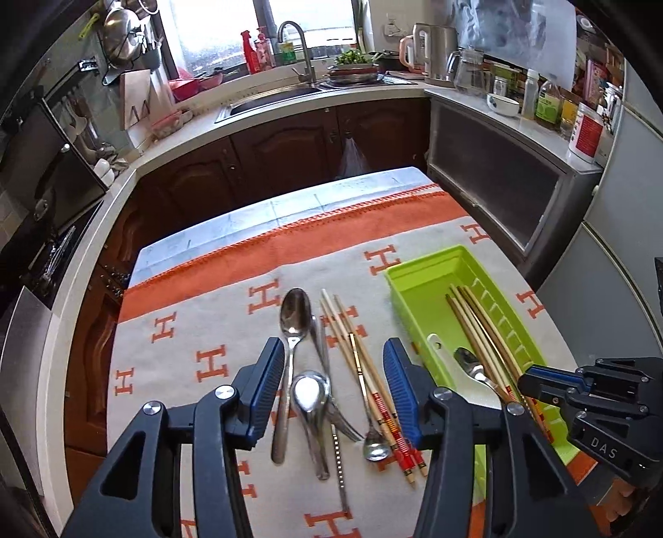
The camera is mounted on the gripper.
Operator: How much larger is the depth of the spot at pixel (310,192) than that of the spot at pixel (273,479)?
Options: 0.150 metres | 1.146 metres | 0.582 metres | 0.296 metres
Robot: 0.296 metres
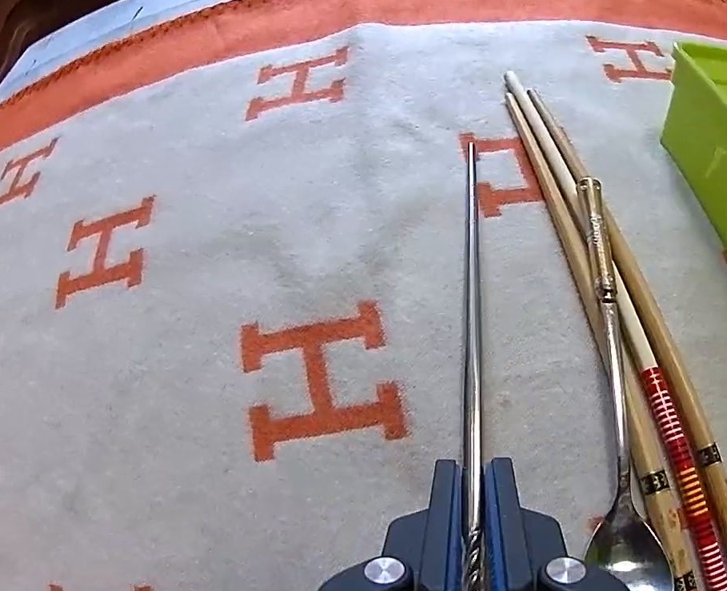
Operator: How much larger is the depth of the spot at pixel (137,5) than that of the spot at pixel (598,315)?
Options: 0.802 metres | 0.406 metres | 0.206 metres
Robot: 0.206 metres
